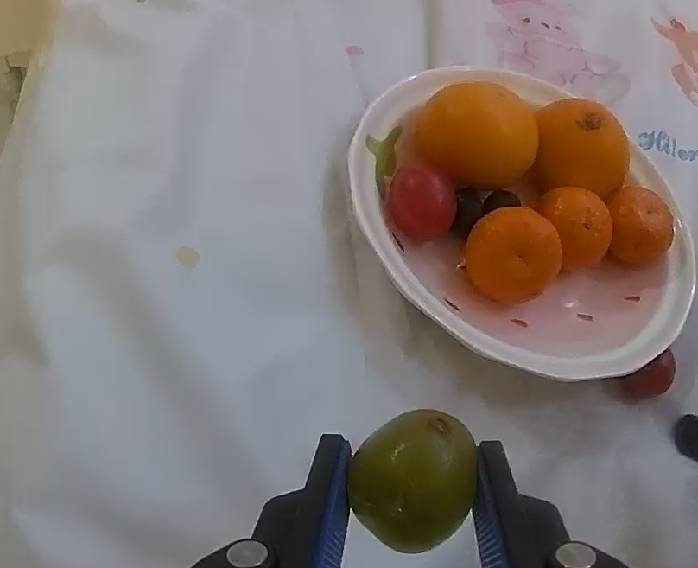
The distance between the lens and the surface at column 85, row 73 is twenty-five centimetres.
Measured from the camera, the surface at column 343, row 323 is twenty-three centimetres away.
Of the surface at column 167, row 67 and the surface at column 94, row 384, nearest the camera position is the surface at column 94, row 384.
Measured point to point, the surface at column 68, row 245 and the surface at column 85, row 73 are eleven centimetres apart.
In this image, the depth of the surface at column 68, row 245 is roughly twenty centimetres.
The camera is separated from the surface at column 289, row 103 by twenty-seven centimetres.
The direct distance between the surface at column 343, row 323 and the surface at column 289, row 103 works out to twelve centimetres.
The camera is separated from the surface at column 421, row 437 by eleven centimetres.
